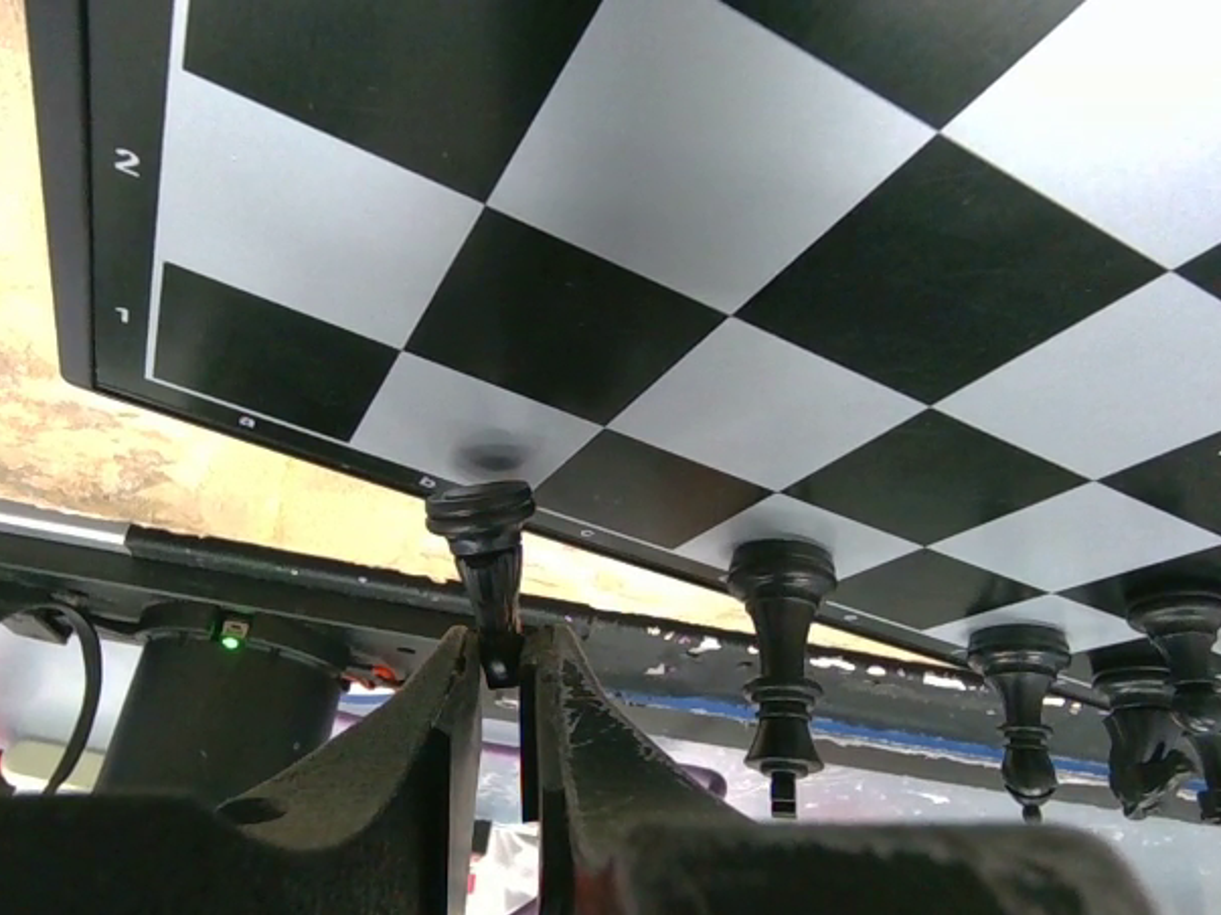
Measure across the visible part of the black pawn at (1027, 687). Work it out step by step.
Real size ≈ 3.1 cm
Edges: (1008, 625), (1056, 780)
Size in pixels = √((1056 − 1008)² + (780 − 625)²) = 162 px
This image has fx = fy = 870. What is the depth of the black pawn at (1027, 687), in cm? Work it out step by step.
Depth = focal length × real size ÷ size in pixels = 870 × 3.1 ÷ 162 = 16.6 cm
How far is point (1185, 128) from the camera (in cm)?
7.3
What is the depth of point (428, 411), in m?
0.13
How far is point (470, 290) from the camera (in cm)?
10.5
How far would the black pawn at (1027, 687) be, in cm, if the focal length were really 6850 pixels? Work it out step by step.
Depth = focal length × real size ÷ size in pixels = 6850 × 3.1 ÷ 162 = 131.1 cm
